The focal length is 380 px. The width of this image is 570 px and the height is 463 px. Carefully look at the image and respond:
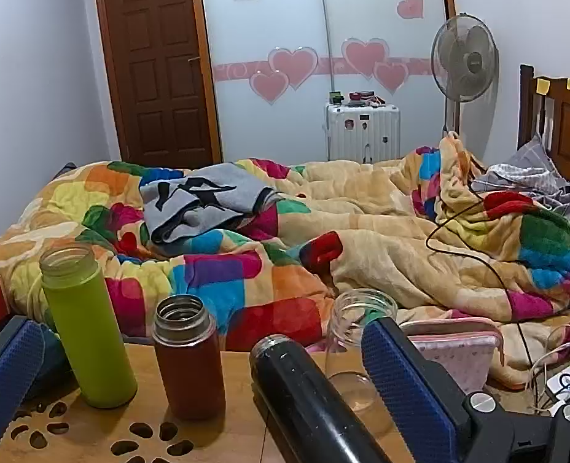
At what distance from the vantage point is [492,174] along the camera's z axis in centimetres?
80.9

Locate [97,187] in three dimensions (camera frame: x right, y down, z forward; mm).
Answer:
(-590, -139, 1097)

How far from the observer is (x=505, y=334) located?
622 millimetres

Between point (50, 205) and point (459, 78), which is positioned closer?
point (50, 205)

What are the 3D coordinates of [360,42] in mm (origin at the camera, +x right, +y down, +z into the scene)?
(493, -1090, 2027)

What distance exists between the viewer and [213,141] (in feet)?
7.387

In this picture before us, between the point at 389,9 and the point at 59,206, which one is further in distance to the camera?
the point at 389,9

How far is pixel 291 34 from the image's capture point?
2.014 meters

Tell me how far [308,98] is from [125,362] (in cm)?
206.8

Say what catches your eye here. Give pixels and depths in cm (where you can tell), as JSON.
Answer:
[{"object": "clear glass jar", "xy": [355, 349]}, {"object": "black flask", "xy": [325, 425], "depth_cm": 28.8}]

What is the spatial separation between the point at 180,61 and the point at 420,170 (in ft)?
7.255

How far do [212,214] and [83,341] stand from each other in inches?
22.90

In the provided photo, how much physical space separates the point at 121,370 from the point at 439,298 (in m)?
0.575

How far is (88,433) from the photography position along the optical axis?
31.9 cm

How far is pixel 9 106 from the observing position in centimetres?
154.8

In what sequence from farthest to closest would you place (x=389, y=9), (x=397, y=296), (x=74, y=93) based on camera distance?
1. (x=74, y=93)
2. (x=389, y=9)
3. (x=397, y=296)

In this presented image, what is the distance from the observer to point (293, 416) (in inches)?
12.32

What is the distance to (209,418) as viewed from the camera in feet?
1.173
